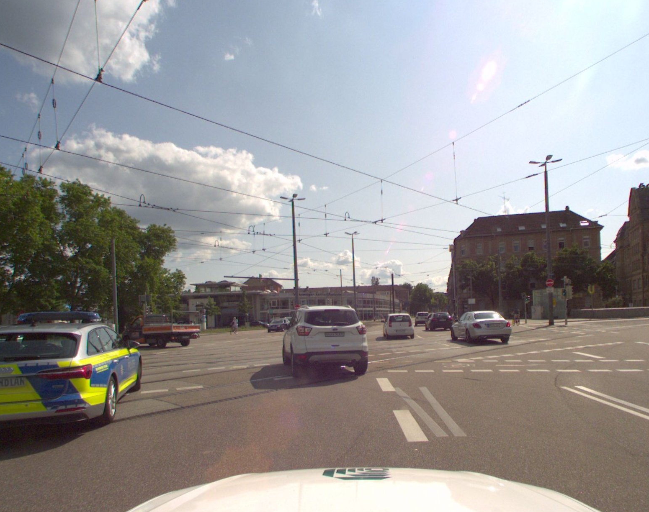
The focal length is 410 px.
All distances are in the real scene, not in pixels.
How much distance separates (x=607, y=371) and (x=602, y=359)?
8.08 ft

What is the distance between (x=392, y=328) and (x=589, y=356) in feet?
37.4

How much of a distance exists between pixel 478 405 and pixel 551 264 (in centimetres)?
6782

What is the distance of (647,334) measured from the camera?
1965cm

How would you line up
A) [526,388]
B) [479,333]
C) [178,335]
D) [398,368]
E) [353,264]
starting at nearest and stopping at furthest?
[526,388] → [398,368] → [479,333] → [178,335] → [353,264]

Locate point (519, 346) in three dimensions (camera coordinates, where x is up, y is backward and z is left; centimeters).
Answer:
(-344, -1476, -750)

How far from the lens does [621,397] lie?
6.32m

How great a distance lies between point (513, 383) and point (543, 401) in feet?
5.27

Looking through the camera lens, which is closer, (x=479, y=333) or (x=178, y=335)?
(x=479, y=333)

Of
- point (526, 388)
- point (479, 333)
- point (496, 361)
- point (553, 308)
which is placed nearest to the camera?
point (526, 388)

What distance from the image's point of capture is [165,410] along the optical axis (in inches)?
249

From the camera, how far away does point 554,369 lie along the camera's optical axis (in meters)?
9.36

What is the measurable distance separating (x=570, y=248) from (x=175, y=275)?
63287 millimetres

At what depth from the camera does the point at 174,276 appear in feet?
220

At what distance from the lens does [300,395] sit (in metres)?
7.04

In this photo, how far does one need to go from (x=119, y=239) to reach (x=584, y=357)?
56005 mm

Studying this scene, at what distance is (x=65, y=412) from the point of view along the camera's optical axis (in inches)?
182

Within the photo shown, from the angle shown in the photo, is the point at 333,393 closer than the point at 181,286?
Yes

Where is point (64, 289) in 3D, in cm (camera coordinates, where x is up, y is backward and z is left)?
(-463, -5532, 3378)

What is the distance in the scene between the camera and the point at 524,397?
6491 millimetres

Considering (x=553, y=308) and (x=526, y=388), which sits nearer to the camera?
(x=526, y=388)

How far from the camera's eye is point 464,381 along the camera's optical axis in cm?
817

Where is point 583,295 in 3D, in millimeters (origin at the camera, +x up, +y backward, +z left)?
(-7028, -69051, -46242)
